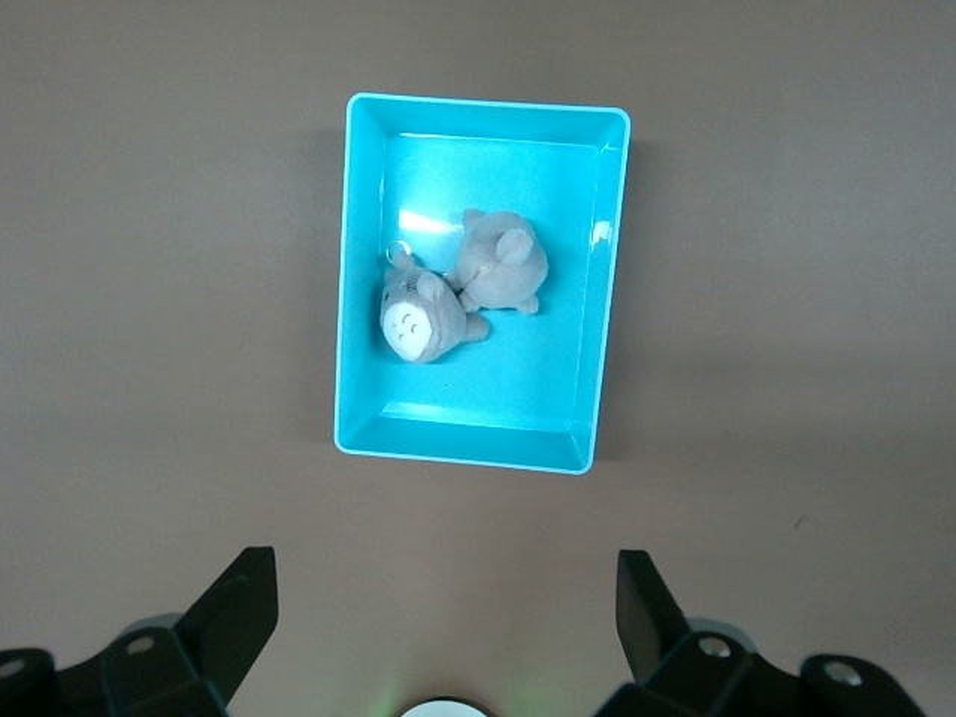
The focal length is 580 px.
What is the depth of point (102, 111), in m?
0.60
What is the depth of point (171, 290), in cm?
62.5
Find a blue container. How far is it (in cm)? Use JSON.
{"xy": [484, 106], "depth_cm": 48.4}
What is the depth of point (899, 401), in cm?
60.4
